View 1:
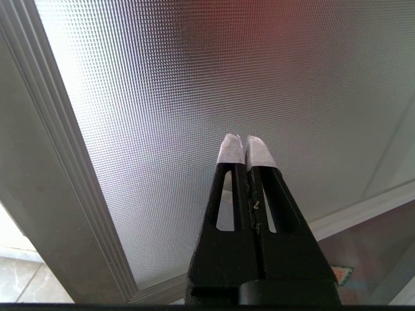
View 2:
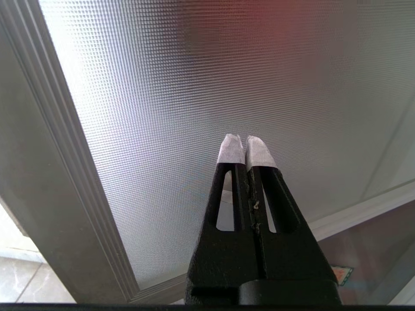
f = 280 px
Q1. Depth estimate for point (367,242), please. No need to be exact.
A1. 538 millimeters or so.

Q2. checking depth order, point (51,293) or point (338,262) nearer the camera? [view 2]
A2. point (338,262)

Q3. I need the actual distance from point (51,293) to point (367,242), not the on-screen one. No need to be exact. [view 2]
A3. Roughly 1207 millimeters in a straight line.

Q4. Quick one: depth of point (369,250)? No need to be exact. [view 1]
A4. Looks like 549 millimeters.

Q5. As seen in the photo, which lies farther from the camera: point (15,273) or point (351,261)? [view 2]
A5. Point (15,273) lies farther out.

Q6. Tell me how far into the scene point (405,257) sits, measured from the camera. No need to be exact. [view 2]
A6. 544 millimeters, roughly.

